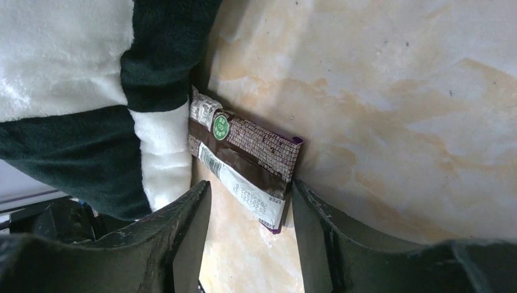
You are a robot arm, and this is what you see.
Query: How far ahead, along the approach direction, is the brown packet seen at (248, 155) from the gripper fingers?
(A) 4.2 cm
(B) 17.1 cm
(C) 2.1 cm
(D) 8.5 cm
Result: (C) 2.1 cm
